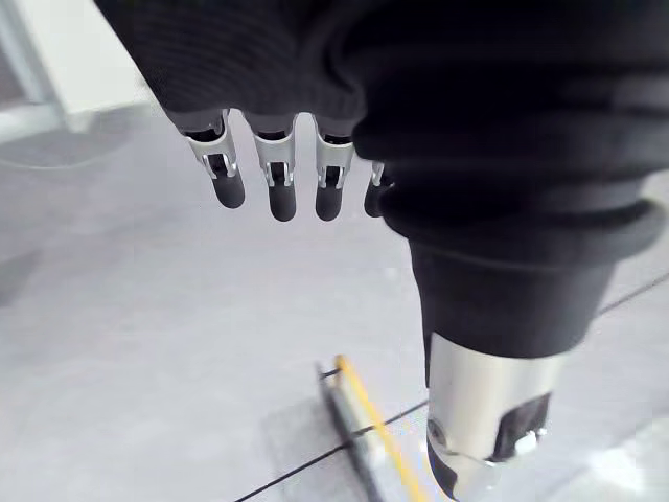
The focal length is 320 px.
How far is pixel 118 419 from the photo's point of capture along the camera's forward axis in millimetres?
550

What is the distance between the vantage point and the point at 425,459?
1.662 feet

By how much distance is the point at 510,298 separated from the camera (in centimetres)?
7.0

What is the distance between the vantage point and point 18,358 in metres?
0.64

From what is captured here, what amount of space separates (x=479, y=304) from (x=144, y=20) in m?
0.09

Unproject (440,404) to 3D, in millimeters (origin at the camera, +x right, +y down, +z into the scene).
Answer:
(34, 50, 111)

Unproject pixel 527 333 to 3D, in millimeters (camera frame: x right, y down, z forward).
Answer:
(49, 19, 84)

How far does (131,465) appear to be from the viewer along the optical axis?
1.621 ft

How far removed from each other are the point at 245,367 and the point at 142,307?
32.4 centimetres

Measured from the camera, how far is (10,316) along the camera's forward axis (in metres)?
0.73

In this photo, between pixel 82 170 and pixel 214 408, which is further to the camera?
pixel 82 170

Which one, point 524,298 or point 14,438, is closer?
point 524,298

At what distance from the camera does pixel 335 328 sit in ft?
2.34

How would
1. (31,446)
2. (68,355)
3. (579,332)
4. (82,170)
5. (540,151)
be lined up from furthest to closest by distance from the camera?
1. (82,170)
2. (68,355)
3. (31,446)
4. (579,332)
5. (540,151)

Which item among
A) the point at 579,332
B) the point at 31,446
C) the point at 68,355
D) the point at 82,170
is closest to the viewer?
the point at 579,332

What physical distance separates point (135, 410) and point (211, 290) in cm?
31.2

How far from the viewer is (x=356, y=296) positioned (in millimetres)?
790

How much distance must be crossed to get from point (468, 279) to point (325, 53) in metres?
0.05

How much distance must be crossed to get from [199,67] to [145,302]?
0.85 m

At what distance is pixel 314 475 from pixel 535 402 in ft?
1.61

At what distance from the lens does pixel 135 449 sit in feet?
1.68

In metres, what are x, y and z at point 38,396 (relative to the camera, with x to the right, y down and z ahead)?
(-0.566, 0.249, 0.580)

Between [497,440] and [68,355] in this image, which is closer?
[497,440]
